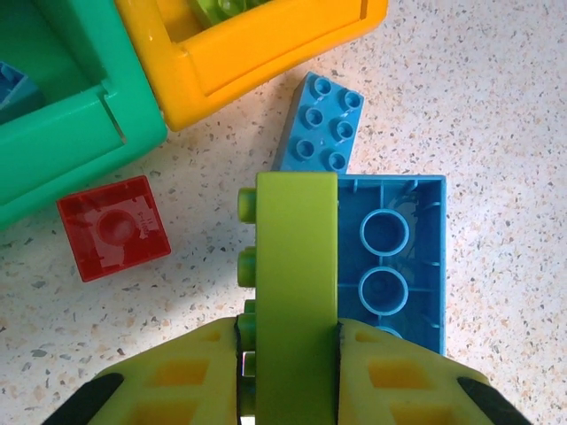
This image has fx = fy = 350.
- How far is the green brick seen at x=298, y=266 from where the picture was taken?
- 3.1 inches
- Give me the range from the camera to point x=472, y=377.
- 2.4 inches
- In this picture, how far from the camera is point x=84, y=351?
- 5.4 inches
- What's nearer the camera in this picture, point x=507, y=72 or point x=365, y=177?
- point x=365, y=177
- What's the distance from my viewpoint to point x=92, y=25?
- 3.7 inches
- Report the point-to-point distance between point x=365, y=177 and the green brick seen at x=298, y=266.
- 2.1 inches
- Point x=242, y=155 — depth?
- 6.6 inches
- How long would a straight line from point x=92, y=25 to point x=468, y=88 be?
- 8.4 inches
